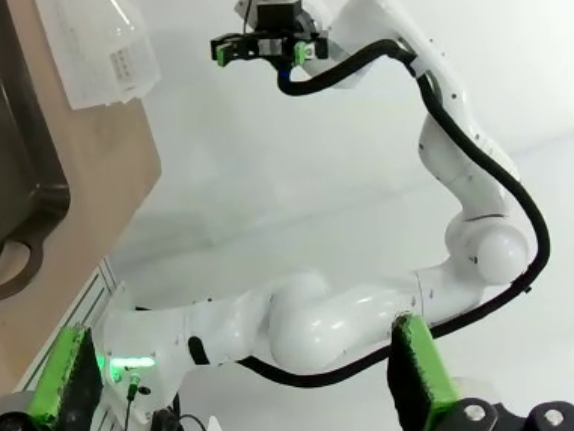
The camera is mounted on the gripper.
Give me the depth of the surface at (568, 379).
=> about 79.0in
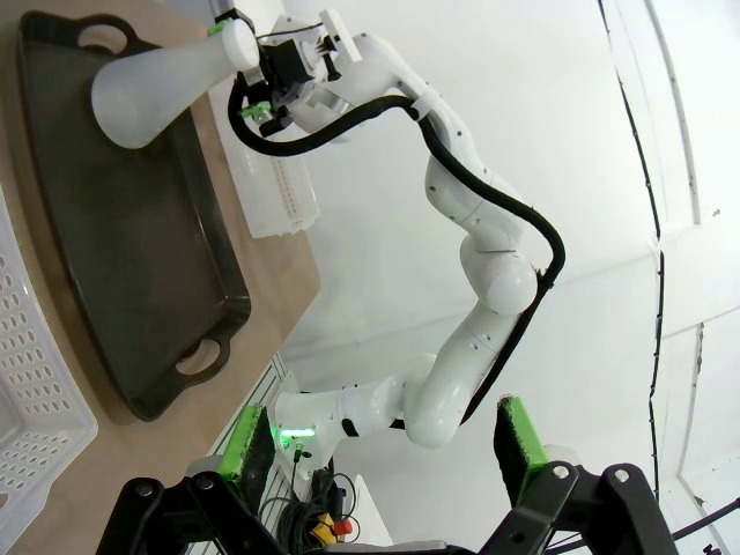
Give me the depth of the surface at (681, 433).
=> about 70.1in
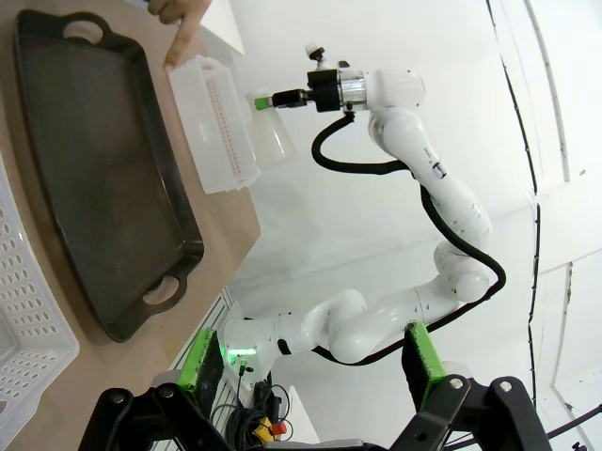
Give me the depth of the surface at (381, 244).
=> about 71.0in
